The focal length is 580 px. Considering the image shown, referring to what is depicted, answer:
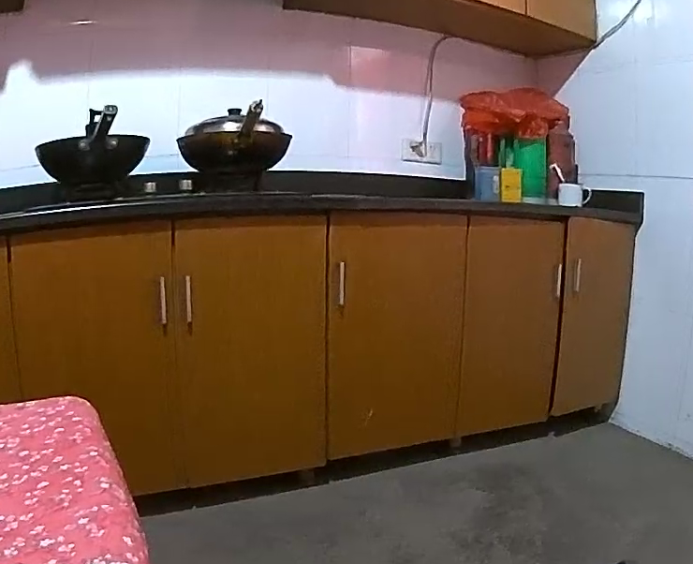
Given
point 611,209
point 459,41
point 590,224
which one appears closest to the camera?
point 590,224

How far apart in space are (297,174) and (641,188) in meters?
1.211

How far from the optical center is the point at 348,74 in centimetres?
200.7

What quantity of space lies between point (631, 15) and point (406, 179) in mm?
1115

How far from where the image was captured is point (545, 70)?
2.285 metres

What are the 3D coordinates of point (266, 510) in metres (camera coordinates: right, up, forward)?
(-0.208, -0.570, 1.364)

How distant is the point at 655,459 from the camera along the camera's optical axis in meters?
1.647

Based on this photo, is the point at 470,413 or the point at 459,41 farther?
the point at 459,41

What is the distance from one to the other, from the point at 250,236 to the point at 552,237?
0.938m

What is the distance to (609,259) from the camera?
1.843m

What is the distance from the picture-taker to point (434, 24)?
204.8 cm

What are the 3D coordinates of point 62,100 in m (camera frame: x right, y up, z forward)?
(-0.887, 0.620, 1.617)

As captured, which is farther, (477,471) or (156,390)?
(477,471)

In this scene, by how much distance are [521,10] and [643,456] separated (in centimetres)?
160.4

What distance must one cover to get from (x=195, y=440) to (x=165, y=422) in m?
0.093

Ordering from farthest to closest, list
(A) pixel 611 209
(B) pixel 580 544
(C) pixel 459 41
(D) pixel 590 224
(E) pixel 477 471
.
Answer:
(C) pixel 459 41, (A) pixel 611 209, (D) pixel 590 224, (E) pixel 477 471, (B) pixel 580 544

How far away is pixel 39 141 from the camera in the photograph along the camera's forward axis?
62.96 inches

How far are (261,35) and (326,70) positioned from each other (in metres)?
0.264

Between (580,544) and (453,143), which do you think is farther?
(453,143)

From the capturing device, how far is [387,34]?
2.052 meters

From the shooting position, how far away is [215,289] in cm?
132.6

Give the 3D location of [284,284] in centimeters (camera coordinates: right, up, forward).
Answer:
(-15.0, -0.4, 139.4)

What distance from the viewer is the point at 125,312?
4.071ft
